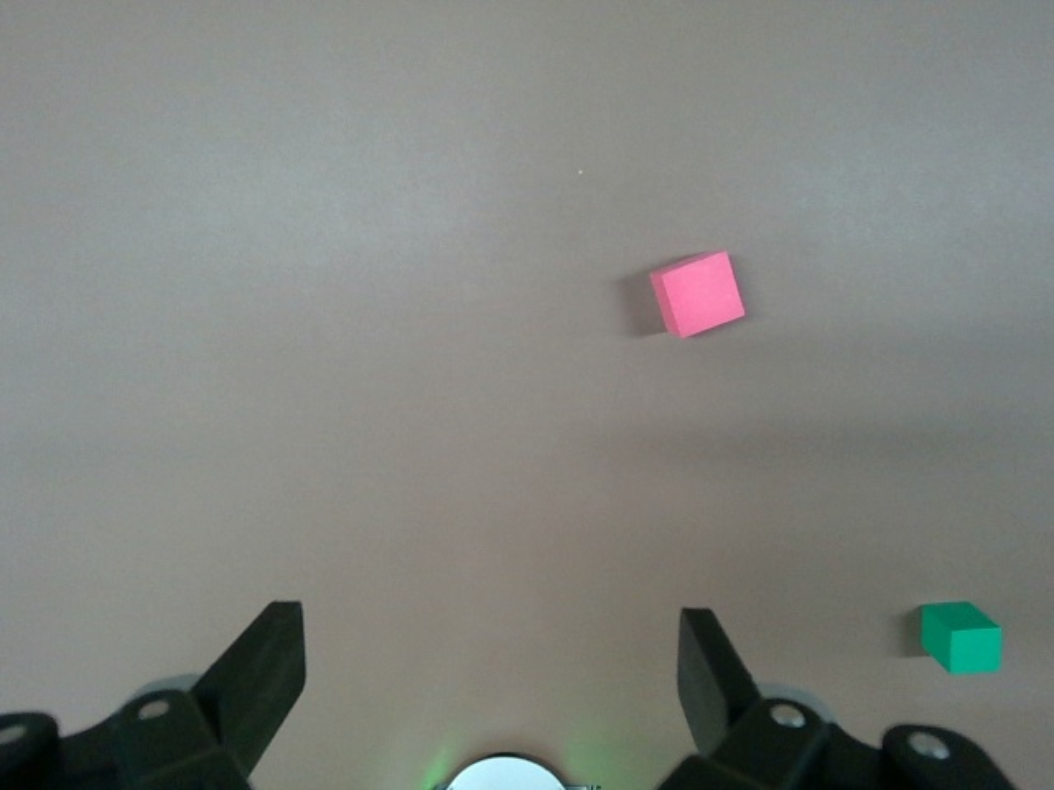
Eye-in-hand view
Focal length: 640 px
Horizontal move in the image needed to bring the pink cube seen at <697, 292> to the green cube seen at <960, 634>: right.
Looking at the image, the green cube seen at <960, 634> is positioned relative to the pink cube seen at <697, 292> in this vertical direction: down.
